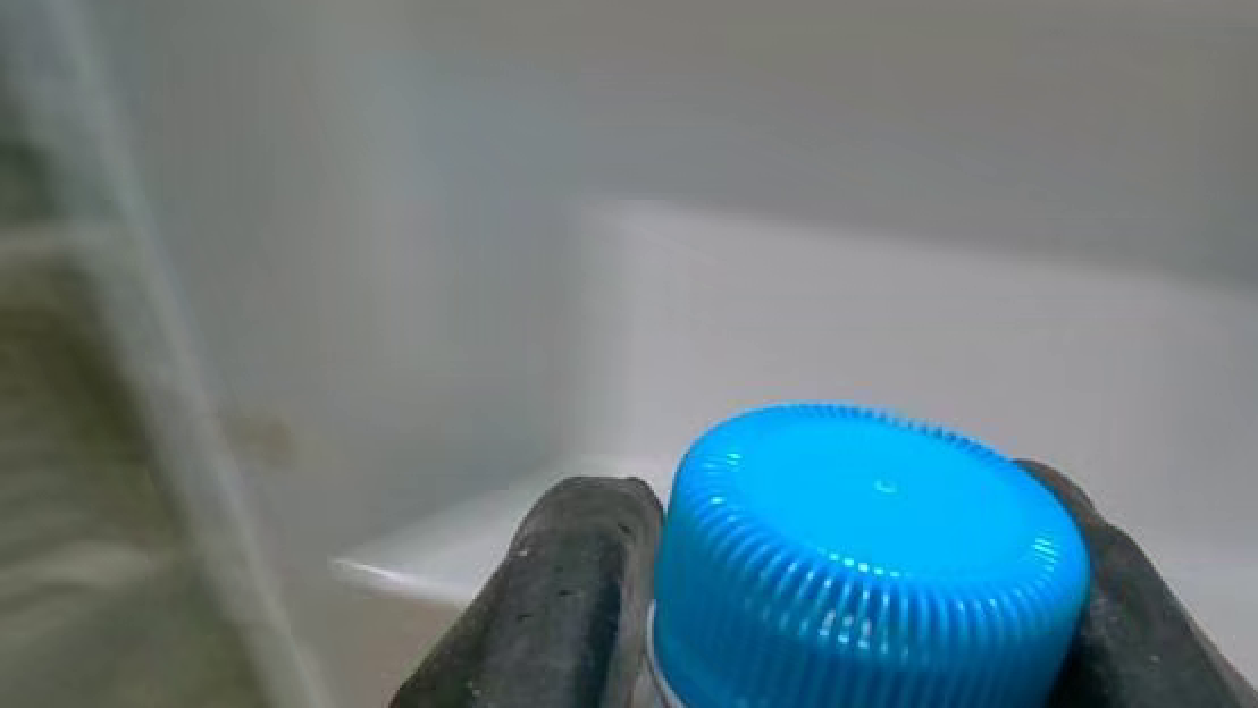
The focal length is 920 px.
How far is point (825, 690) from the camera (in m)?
0.060
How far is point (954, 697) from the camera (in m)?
0.061
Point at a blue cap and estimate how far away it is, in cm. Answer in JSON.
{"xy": [870, 579], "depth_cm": 6.0}
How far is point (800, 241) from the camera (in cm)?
25.5
